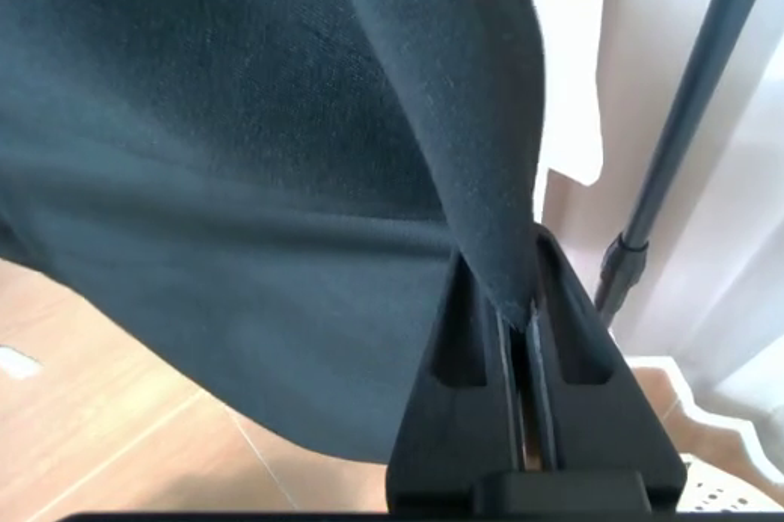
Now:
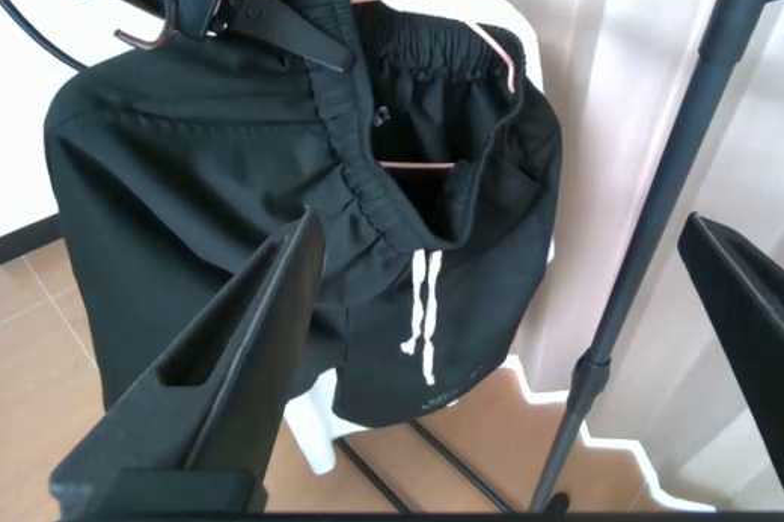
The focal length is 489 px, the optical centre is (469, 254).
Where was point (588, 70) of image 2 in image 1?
out of view
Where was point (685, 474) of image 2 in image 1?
[722, 390]
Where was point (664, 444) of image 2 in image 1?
[701, 360]
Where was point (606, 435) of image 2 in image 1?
[638, 353]
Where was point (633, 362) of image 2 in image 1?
[672, 274]
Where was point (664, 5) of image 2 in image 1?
out of view
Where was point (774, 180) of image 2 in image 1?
out of view
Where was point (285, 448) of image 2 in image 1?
hidden
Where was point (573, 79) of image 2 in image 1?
out of view
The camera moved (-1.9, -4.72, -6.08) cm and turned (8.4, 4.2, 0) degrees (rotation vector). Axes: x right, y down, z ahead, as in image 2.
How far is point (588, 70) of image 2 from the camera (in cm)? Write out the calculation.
In image 1: out of view, so can't triangulate
Depth by eye ≈ 69.8 cm
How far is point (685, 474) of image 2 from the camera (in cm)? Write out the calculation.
In image 1: (722, 390)
Lens distortion: small
With the camera's turn undone = (722, 390) rotated by (-8.4, -4.2, 0) degrees = (690, 465)
Disparity in y = 465 − 474 = -9 px, too small to triangulate
Depth by eye ≈ 109.6 cm
